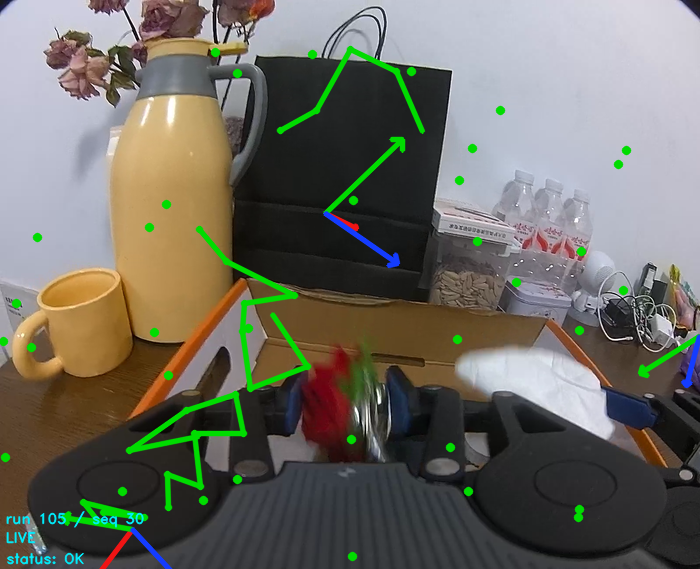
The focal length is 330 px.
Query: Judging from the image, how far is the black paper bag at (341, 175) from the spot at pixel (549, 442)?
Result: approximately 372 millimeters
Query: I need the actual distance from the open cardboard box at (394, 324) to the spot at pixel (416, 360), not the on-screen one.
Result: approximately 51 millimeters
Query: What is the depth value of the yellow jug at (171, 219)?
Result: approximately 264 millimeters
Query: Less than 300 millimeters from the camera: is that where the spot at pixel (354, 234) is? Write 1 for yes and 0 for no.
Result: 0
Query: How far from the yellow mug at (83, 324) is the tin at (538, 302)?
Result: approximately 536 millimeters
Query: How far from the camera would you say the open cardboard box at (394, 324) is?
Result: approximately 322 millimeters
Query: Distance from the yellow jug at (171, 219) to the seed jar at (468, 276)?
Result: approximately 351 millimeters
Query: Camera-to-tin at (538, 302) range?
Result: approximately 406 millimeters
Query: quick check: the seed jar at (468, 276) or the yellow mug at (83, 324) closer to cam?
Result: the yellow mug
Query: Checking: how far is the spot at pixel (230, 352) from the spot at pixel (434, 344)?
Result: approximately 202 millimeters
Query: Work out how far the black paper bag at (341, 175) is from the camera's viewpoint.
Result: approximately 383 millimeters
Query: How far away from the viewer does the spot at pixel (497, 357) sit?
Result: approximately 192 millimeters
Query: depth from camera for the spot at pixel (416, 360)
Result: approximately 337 millimeters
